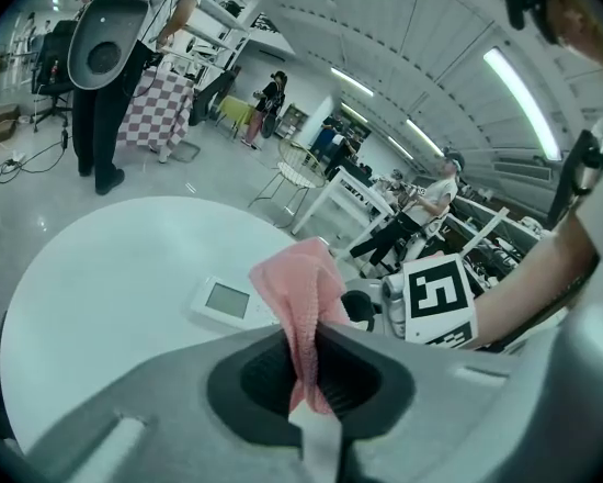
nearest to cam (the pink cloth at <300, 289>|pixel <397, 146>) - the pink cloth at <300, 289>
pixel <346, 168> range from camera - 1.26 m
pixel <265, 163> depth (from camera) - 2.69 m
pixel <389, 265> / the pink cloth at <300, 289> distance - 2.57 m
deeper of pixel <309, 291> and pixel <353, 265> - pixel <353, 265>
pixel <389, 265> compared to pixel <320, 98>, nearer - pixel <389, 265>
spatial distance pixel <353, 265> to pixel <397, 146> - 4.17 m
